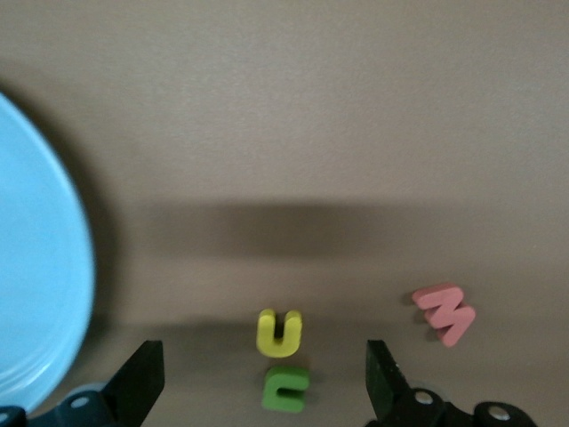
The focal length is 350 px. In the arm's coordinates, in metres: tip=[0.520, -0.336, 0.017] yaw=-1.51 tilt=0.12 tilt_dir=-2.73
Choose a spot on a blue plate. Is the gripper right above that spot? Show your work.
Blue plate: at (46, 251)
Where the gripper would land: (266, 327)
Gap right in the picture ≈ -0.107 m
Gap up in the picture ≈ 0.046 m
Picture right, in the arm's axes = (cos(yaw), sin(yaw)) = (cos(-1.51), sin(-1.51)) = (0.061, -0.998)
Picture up, in the arm's axes = (-sin(yaw), cos(yaw)) = (0.998, 0.061)
Move = gap right × picture right + gap up × picture up = -0.107 × (0.061, -0.998) + 0.046 × (0.998, 0.061) = (0.039, 0.110) m
Target = tip + move = (0.520, -0.336) + (0.039, 0.110) = (0.559, -0.226) m
Distance to move = √(0.039² + 0.110²) = 0.117 m
Lined up (within 0.02 m)? 0.117 ≥ 0.02, so no
